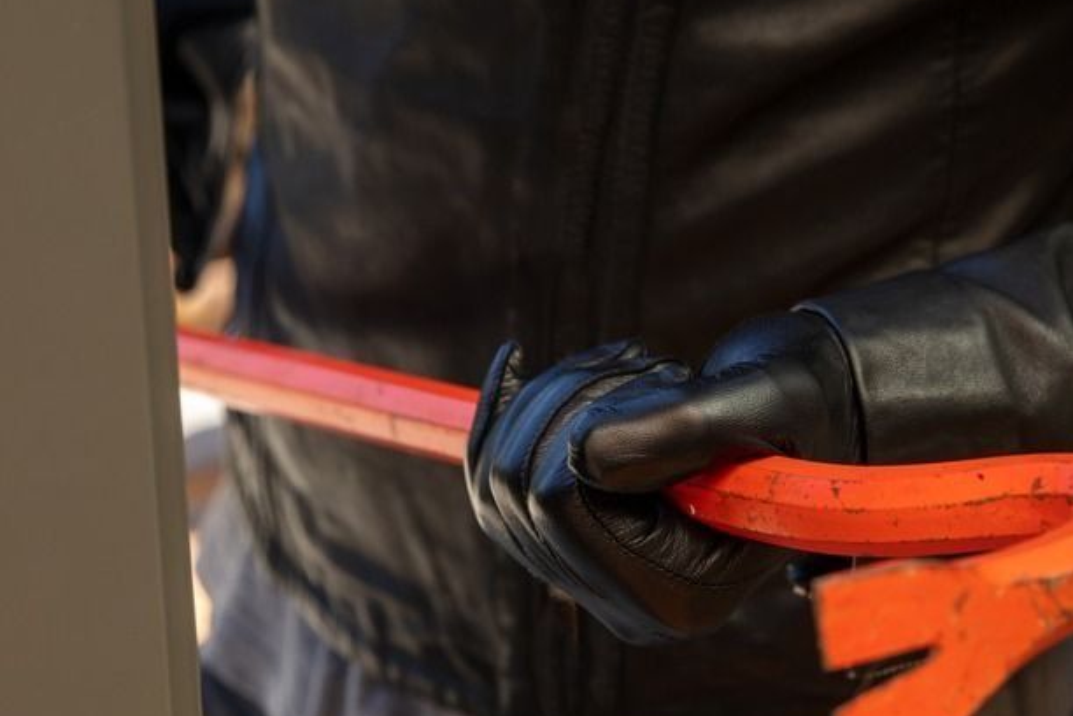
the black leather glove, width 0.100 m
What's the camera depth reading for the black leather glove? 0.949 m
